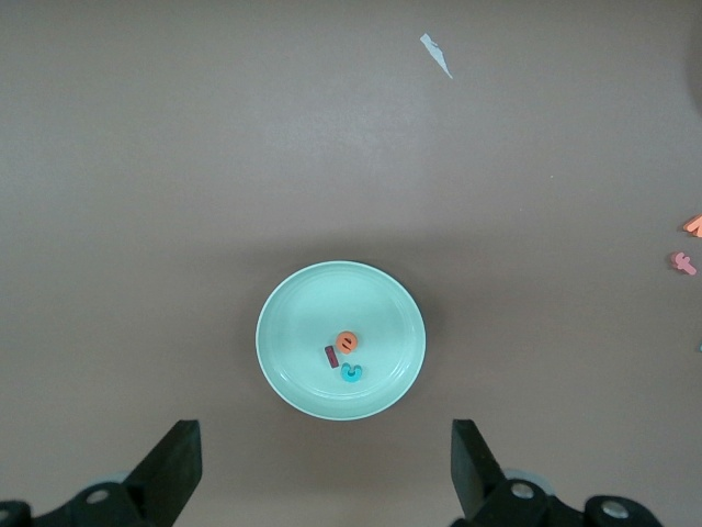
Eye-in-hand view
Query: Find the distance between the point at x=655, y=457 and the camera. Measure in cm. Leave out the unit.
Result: 55.3
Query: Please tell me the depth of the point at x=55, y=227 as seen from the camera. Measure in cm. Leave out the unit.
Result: 49.4
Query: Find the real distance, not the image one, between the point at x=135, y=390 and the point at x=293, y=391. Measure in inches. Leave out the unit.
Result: 8.1
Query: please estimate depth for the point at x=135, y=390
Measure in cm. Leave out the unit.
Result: 53.7
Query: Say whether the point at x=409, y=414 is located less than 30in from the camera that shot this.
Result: yes
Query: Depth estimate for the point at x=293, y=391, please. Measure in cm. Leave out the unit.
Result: 51.2
